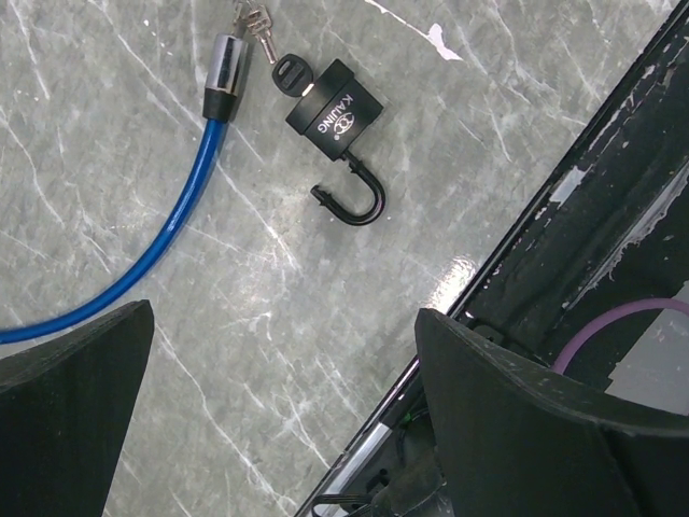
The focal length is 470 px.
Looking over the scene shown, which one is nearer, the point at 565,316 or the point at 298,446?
the point at 565,316

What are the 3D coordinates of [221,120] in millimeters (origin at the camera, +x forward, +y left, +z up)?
(341, 93, 103)

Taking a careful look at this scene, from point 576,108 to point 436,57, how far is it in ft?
0.353

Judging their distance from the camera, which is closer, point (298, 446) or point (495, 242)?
point (495, 242)

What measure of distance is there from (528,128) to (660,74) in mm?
94

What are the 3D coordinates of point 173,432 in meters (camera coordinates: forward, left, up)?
(0.399, 0.152, -0.155)

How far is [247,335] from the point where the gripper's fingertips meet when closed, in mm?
248

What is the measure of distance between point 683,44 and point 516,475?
38.0cm

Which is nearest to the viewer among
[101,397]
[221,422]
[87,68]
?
[101,397]

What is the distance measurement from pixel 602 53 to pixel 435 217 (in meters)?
0.162

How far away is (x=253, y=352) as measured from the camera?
38.6cm

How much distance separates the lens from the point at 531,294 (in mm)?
372

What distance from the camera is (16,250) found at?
1.234 feet

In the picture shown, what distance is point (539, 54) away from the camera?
0.347m

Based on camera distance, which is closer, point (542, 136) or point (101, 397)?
point (101, 397)

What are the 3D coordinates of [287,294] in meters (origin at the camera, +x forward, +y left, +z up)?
(0.378, 0.047, -0.029)

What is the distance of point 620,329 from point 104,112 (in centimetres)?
43.8

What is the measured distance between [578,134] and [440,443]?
1.001 feet

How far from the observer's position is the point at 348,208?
366mm

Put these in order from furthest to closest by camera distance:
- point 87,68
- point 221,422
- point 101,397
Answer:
point 221,422, point 87,68, point 101,397

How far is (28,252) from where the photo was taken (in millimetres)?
376

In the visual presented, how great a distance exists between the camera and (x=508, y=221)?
1.199 ft

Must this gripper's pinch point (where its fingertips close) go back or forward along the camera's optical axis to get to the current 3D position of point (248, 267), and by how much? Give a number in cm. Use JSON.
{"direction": "forward", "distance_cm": 22.7}

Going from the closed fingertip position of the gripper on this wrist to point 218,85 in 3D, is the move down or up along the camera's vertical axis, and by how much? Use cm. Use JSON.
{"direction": "up", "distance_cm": 14.4}

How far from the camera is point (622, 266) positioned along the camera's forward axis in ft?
1.196

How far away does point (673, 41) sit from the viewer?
34.4 cm

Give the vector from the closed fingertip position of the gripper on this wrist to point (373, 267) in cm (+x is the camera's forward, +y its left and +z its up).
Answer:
(22.5, -4.1, 1.1)
